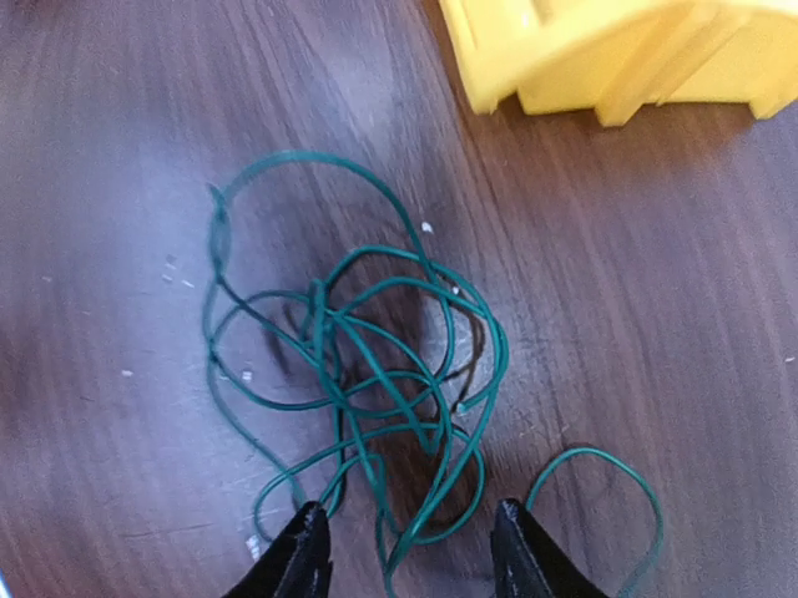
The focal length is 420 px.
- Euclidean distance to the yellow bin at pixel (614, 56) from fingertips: 132 mm.
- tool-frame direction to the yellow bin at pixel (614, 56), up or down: Up.
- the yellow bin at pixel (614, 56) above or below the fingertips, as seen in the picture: Above.
